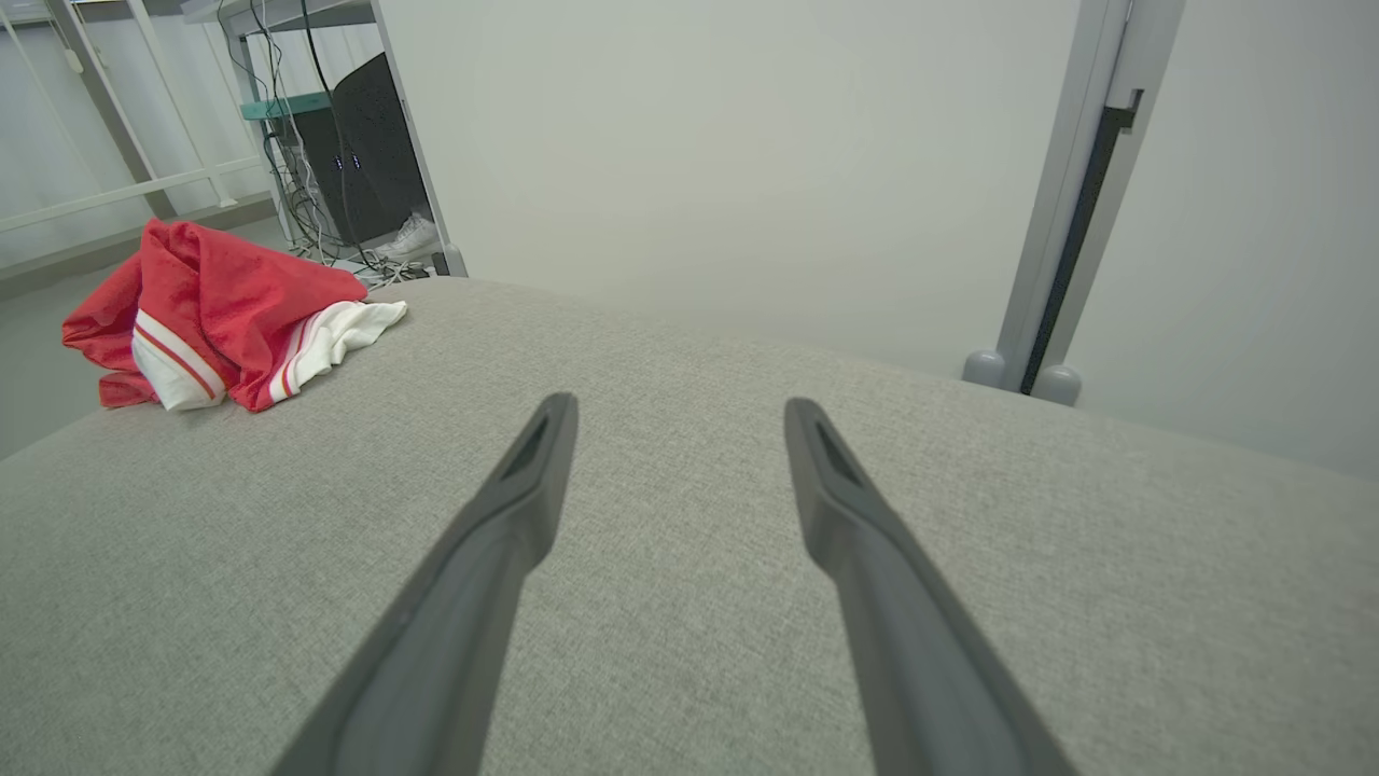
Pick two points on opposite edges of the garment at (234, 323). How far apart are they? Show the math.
Physical size: about 11.6 cm
Endpoints: (230, 399), (239, 238)
Size in the image = sqrt((239 - 230)^2 + (399 - 238)^2) = 161 px
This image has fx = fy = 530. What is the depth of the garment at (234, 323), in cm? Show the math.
Depth = focal length * physical size / size in the image = 530 * 11.6 / 161 = 38.2 cm
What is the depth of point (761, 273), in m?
0.682
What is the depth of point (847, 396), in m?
0.315
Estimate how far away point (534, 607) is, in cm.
20.0
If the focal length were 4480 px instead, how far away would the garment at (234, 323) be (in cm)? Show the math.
Depth = focal length * physical size / size in the image = 4480 * 11.6 / 161 = 322.8 cm
